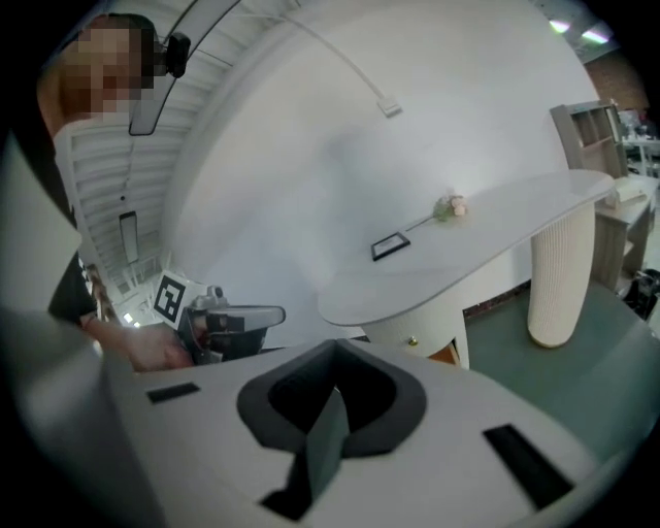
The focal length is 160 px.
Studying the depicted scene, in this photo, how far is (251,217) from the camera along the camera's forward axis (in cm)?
105.4

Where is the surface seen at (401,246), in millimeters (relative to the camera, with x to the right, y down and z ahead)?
(255, -58, 559)

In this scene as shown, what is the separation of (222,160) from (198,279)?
1663 mm

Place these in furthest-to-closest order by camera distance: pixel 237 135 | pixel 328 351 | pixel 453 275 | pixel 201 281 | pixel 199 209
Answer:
pixel 201 281 → pixel 199 209 → pixel 237 135 → pixel 453 275 → pixel 328 351

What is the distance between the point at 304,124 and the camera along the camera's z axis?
2.296ft

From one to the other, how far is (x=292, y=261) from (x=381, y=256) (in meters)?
0.70

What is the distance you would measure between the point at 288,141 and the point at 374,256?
32.69 inches

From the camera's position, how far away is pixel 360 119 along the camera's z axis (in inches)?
24.39

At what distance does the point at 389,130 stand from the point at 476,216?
572 millimetres

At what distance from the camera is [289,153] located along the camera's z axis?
0.79 meters

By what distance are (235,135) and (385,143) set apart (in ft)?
3.41

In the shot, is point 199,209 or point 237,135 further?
point 199,209

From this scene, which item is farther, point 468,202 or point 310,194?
point 310,194

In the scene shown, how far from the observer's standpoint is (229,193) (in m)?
1.03

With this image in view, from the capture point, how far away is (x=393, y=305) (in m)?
0.31

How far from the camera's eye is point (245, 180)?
950 mm

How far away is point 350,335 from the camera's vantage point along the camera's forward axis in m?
1.21

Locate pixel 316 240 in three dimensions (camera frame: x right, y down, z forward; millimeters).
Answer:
(-114, -136, 969)

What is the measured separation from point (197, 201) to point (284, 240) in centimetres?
111.7

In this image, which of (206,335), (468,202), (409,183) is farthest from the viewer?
(409,183)

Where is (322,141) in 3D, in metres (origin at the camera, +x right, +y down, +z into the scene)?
(-0.065, -0.656, 0.721)

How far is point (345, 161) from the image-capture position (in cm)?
73.2

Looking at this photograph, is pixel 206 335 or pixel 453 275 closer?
pixel 206 335
